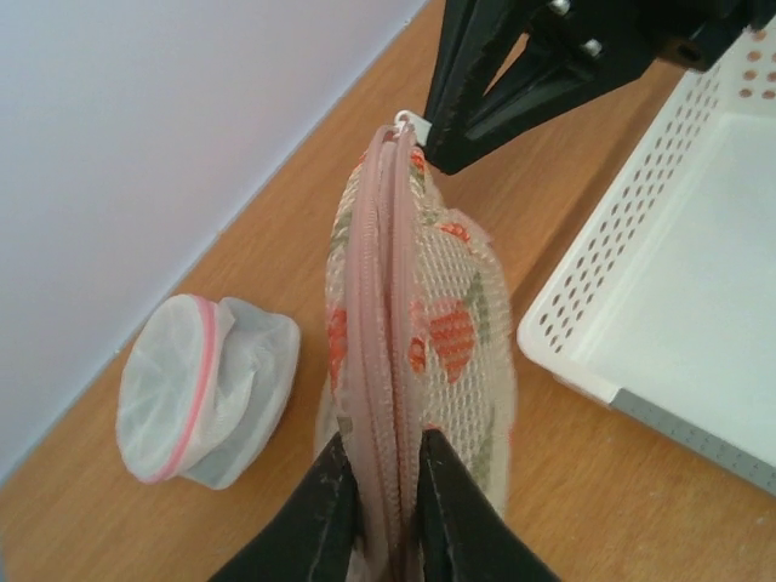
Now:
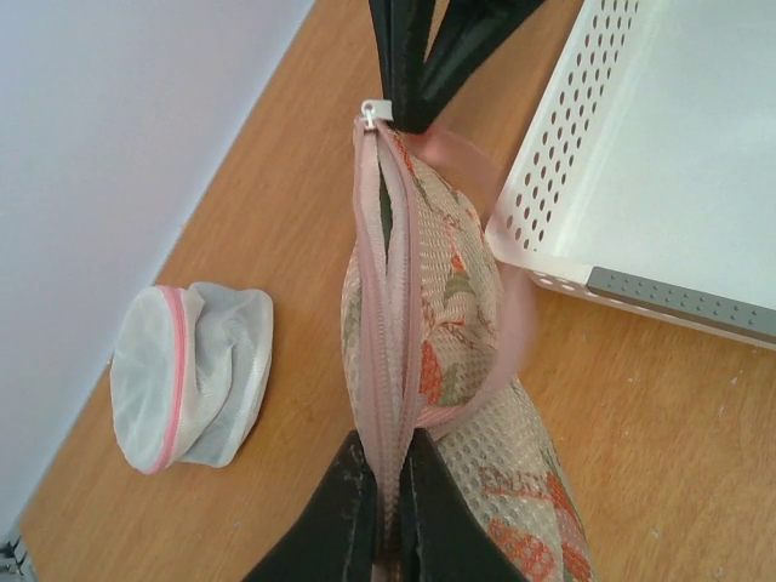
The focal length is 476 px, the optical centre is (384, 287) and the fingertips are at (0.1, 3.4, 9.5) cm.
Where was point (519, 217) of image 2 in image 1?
[553, 315]
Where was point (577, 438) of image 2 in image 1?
[589, 541]
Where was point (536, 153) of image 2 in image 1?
[581, 257]
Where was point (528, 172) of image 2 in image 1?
[569, 275]
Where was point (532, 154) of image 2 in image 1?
[578, 257]
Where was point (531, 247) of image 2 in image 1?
[557, 344]
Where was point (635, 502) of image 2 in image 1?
out of view
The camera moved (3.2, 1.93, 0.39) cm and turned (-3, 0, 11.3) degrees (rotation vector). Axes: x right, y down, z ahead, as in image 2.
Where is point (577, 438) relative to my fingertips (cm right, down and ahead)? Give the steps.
In image 1: (589, 541)
Lens distortion: small
With the camera's turn undone = (589, 541) rotated by (3, 0, -11.3) degrees = (626, 466)
Disparity in x = 626 − 577 = 49 px
Pixels from centre = 626 − 384 = 242 px
Depth = (focal length × move right − pixels from centre × move ahead) ÷ disparity = (476 × 3.2 − 242 × 0.39) ÷ 49 = (1523.2 − 94.38) ÷ 49 = 1428.82 ÷ 49 = 29.2 cm
Right of the camera ≈ 12.0 cm
Down from the camera ≈ 9.3 cm
Offset = (right, down, depth) − fingertips = (12.0, 9.3, 29.2) − (0.1, 3.4, 9.5) = (11.9, 5.9, 19.7) cm
Would the fingertips close on that exact spot? no
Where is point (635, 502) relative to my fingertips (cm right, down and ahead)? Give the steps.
In image 1: out of view, so can't triangulate
Depth ≈ 26.1 cm
Right of the camera ≈ 14.0 cm
Down from the camera ≈ 11.9 cm
Offset = (right, down, depth) − fingertips = (14.0, 11.9, 26.1) − (0.1, 3.4, 9.5) = (13.9, 8.5, 16.6) cm
Would the fingertips close on that exact spot? no
